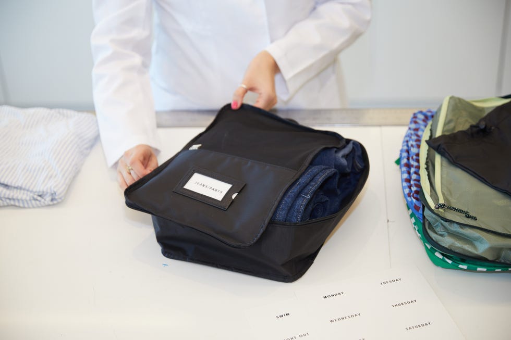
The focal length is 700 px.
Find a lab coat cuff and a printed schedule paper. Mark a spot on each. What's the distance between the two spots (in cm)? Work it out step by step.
Lab coat cuff: pixel (128, 145), depth ≈ 145.6 cm
Printed schedule paper: pixel (358, 311), depth ≈ 113.3 cm
Gap in the image plane ≈ 51.5 cm
Depth gap = 145.6 − 113.3 = 32.3 cm
Distance = √(gap in the image plane² + depth gap²) = √(51.5² + 32.3²) = 60.8 cm
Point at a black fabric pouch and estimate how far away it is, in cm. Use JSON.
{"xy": [241, 196], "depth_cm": 118.5}
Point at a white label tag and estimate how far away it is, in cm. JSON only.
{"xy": [207, 186], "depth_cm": 120.7}
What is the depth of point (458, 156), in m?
1.268
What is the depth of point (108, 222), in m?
1.352
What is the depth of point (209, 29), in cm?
166.2
